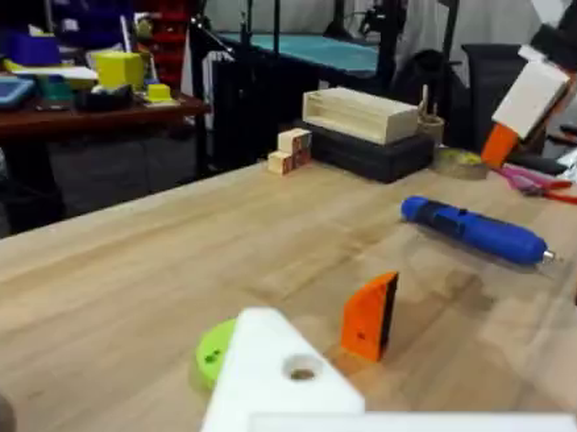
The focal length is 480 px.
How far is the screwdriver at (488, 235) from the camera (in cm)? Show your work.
Actual size ≈ 21.4 cm
Edges: (402, 206), (553, 257)
Size in the image = √((553 − 402)² + (257 − 206)²) = 159 px
Depth = focal length × actual size ÷ size in the image = 480 × 21.4 ÷ 159 = 64.6 cm
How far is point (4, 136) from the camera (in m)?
1.208
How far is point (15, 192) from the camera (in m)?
1.366
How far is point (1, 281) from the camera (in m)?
0.478
